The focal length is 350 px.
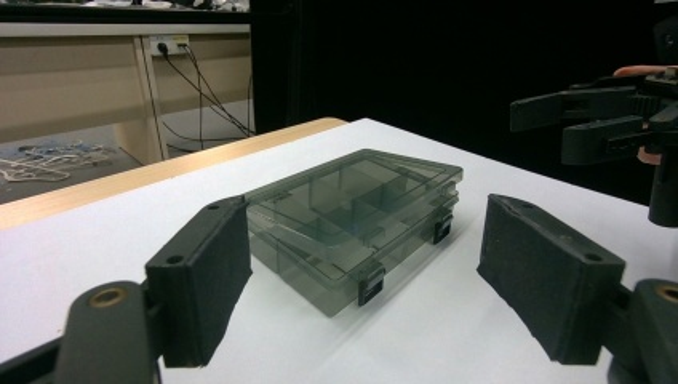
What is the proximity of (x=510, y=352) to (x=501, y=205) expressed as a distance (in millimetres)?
201

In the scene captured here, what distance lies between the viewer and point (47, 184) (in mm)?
1591

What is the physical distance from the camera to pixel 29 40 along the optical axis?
1.184 meters

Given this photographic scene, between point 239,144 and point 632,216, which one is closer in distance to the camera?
point 632,216

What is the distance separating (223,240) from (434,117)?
3.625ft

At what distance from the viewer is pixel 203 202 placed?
0.390 metres

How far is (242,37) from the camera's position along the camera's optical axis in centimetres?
173.3

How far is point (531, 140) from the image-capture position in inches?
35.96

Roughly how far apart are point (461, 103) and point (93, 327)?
108.7 cm

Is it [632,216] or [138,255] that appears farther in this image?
[632,216]

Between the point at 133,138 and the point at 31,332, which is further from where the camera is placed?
the point at 133,138

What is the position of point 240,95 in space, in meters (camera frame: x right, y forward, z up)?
(-0.520, 1.862, 0.519)

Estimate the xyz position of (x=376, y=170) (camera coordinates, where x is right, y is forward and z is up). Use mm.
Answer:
(47, 418, 26)

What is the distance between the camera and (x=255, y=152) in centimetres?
51.3

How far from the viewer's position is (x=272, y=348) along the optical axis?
0.778 feet

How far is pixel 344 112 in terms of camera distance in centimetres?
139.1

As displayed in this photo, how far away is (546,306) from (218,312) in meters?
0.077
